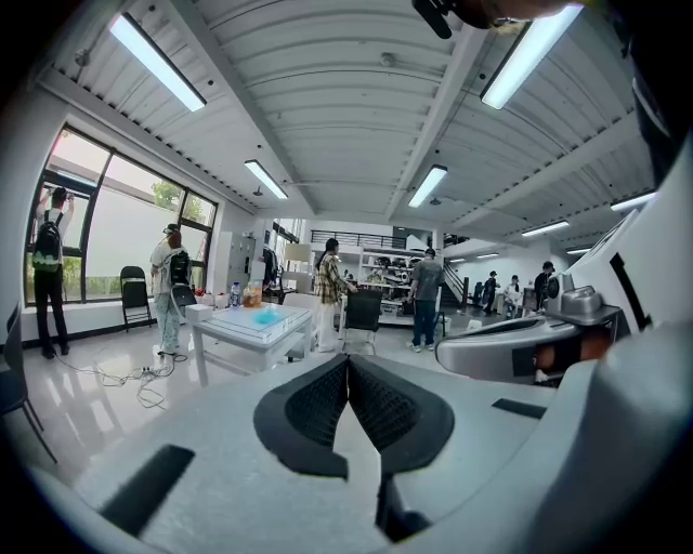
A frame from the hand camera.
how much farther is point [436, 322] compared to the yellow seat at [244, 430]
no yellow seat in this image
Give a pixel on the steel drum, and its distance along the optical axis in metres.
no steel drum in view
What depth would a depth sensor at the camera report for the table?
0.85 meters
